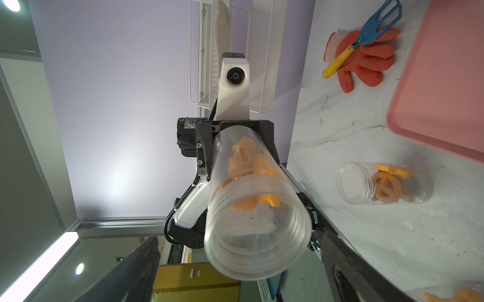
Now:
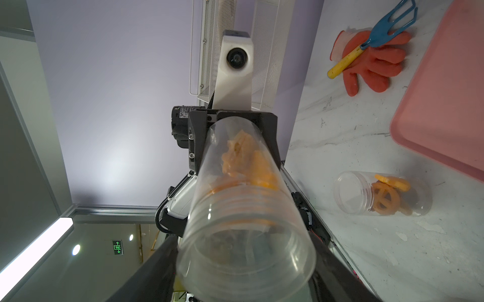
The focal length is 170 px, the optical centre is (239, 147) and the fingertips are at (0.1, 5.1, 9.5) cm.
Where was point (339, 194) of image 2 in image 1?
[341, 186]
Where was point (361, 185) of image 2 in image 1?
[362, 176]
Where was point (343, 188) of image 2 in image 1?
[346, 180]
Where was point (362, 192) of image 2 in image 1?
[364, 183]
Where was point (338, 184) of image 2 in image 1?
[340, 176]
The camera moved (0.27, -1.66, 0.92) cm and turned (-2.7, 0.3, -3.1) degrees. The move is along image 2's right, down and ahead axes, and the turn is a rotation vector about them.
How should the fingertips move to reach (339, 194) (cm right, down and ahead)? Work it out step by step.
Same point in image 1: (341, 186)
Lens distortion: small
Without the rotation = (341, 186) rotated by (2.7, -0.3, 3.1) degrees = (337, 183)
Parallax in y = 183 - 194 = -11 px
Pixels from centre = 183 - 147 = 36 px
Depth = (focal length * move down - pixels from centre * move ahead) / parallax = (170 * (-1.66) - 36 * 0.92) / (-11) = (-282.2 - 33.12) / (-11) = -315.32 / (-11) = 28.7 cm
Right of the camera ~ 17.0 cm
Down from the camera ~ 7.4 cm
Offset = (right, down, depth) - fingertips = (17.0, 7.4, 28.7) - (0.1, 5.1, 9.5) = (16.9, 2.3, 19.2) cm
Would closing now pinch that exact spot? no
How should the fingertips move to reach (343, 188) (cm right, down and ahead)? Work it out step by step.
Same point in image 1: (346, 180)
Lens distortion: small
Without the rotation = (346, 180) rotated by (2.7, -0.3, 3.1) degrees = (342, 177)
Parallax in y = 177 - 188 = -11 px
Pixels from centre = 177 - 147 = 30 px
Depth = (focal length * move down - pixels from centre * move ahead) / parallax = (170 * (-1.66) - 30 * 0.92) / (-11) = (-282.2 - 27.6) / (-11) = -309.8 / (-11) = 28.2 cm
Right of the camera ~ 17.5 cm
Down from the camera ~ 6.3 cm
Offset = (right, down, depth) - fingertips = (17.5, 6.3, 28.2) - (0.1, 5.1, 9.5) = (17.4, 1.2, 18.7) cm
Would closing now pinch that exact spot? no
